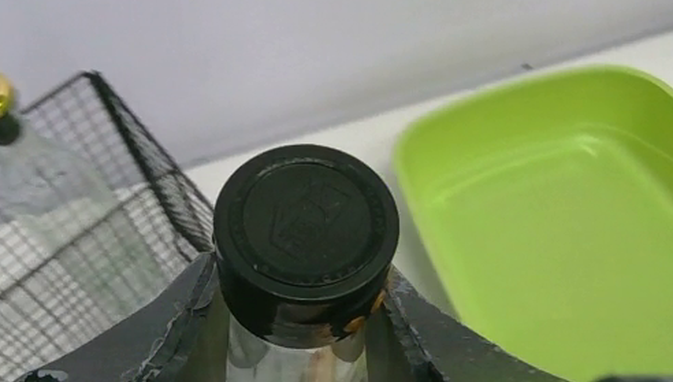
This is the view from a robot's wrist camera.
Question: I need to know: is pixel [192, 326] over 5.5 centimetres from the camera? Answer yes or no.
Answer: yes

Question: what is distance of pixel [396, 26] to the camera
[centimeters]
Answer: Looking through the camera, pixel [396, 26] is about 62.0 centimetres away.

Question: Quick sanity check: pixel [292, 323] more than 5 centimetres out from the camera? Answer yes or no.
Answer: yes

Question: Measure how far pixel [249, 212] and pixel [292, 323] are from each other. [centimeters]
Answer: The straight-line distance between pixel [249, 212] and pixel [292, 323] is 1.9 centimetres.

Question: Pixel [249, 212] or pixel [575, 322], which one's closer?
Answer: Depth-wise, of pixel [575, 322] and pixel [249, 212], the nearer is pixel [249, 212].

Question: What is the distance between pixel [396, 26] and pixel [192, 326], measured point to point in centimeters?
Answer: Pixel [192, 326] lies at a distance from pixel [396, 26] of about 56.6 centimetres.

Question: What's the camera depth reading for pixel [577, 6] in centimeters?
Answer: The estimated depth of pixel [577, 6] from the camera is 68.0 centimetres.

